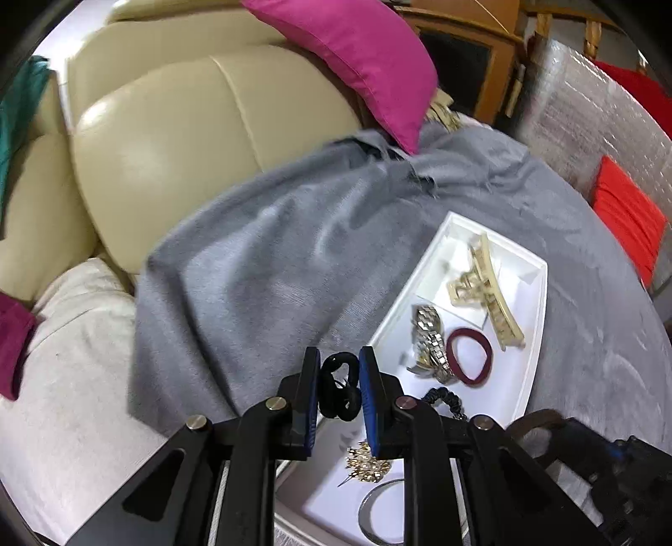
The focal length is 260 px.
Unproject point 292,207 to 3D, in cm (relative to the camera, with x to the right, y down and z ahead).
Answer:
(-5.1, -9.6, 29.3)

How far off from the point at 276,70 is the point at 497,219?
42.4 cm

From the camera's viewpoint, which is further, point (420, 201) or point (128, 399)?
point (420, 201)

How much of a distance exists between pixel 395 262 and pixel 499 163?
0.42 meters

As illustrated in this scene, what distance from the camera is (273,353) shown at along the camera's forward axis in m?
0.21

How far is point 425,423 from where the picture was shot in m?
0.07

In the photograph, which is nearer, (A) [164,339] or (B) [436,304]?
(A) [164,339]

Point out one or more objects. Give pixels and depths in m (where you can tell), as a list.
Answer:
- maroon hair tie (468,357)
- dark scrunchie (445,399): 0.183 m
- silver bangle (372,513)
- metal watch (431,340): 0.208 m
- gold brooch (368,460)
- black hair tie (338,387)

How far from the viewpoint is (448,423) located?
0.233ft

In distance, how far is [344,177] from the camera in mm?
321

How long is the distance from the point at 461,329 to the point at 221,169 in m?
0.32

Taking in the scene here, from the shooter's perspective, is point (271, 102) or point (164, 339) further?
point (271, 102)

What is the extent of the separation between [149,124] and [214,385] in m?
0.31

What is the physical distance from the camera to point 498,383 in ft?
0.62

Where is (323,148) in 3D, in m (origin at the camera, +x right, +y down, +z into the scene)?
(-0.018, -0.210, 0.347)

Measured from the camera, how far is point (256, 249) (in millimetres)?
262

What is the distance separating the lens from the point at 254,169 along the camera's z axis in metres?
0.30

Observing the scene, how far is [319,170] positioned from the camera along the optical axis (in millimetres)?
337
